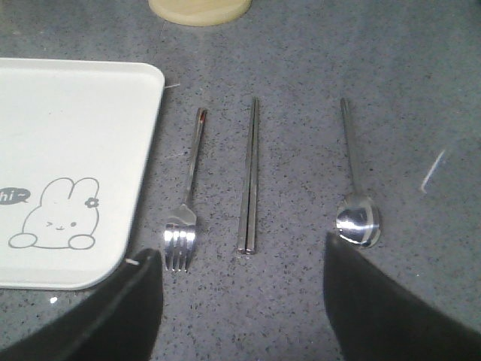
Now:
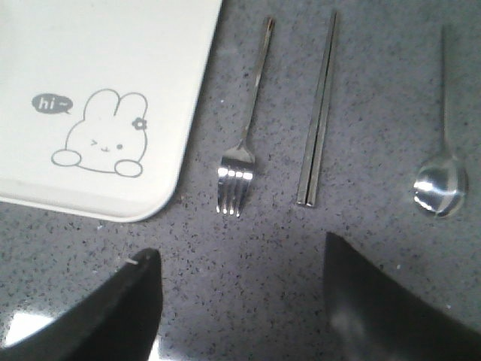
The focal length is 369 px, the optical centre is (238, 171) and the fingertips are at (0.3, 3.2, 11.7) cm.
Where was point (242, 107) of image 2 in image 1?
[183, 178]
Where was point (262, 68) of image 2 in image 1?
[198, 145]
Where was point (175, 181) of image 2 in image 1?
[124, 247]
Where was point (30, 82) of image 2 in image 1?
out of view
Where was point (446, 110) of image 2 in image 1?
[353, 161]
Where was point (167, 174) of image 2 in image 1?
[118, 242]
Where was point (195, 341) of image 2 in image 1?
out of view
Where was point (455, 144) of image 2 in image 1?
[365, 186]
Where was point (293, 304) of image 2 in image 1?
[244, 344]
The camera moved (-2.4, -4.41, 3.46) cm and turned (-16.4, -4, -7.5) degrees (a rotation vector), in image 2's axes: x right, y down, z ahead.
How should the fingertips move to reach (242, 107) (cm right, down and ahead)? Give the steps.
Same point in image 1: (183, 178)
Lens distortion: small
With the camera's turn undone = (183, 178) rotated by (16.4, 4, 7.5) degrees = (214, 65)
Parallax in y = 65 - 107 = -42 px
Pixels from centre = 65 - 171 = -106 px
Depth = (focal length · move down - pixels from centre · move ahead) / parallax = (369 · (-4.41) - (-106) · 3.46) / (-42) = (-1627.29 - (-366.76)) / (-42) = -1260.53 / (-42) = 30.0 cm
Right of the camera = (x - centre x) · depth / focal length = (242 - 238) · 30.0 / 369 = 0.3 cm
Down from the camera = (y - centre y) · depth / focal length = (107 - 171) · 30.0 / 369 = -5.2 cm
Offset = (right, down, depth) - fingertips = (0.3, -5.2, 30.0) - (0.3, 3.2, 11.7) = (0.0, -8.4, 18.3) cm
Would closing now pinch that exact spot? no
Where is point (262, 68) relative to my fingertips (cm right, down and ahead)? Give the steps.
Same point in image 1: (198, 145)
Lens distortion: small
With the camera's turn undone = (198, 145) rotated by (16.4, 4, 7.5) degrees = (233, 30)
Parallax in y = 30 - 68 = -38 px
Pixels from centre = 30 - 171 = -141 px
Depth = (focal length · move down - pixels from centre · move ahead) / parallax = (369 · (-4.41) - (-141) · 3.46) / (-38) = (-1627.29 - (-487.86)) / (-38) = -1139.43 / (-38) = 30.0 cm
Right of the camera = (x - centre x) · depth / focal length = (262 - 238) · 30.0 / 369 = 2.0 cm
Down from the camera = (y - centre y) · depth / focal length = (68 - 171) · 30.0 / 369 = -8.4 cm
Offset = (right, down, depth) - fingertips = (2.0, -8.4, 30.0) - (0.3, 3.2, 11.7) = (1.7, -11.6, 18.3) cm
Would closing now pinch that exact spot? no
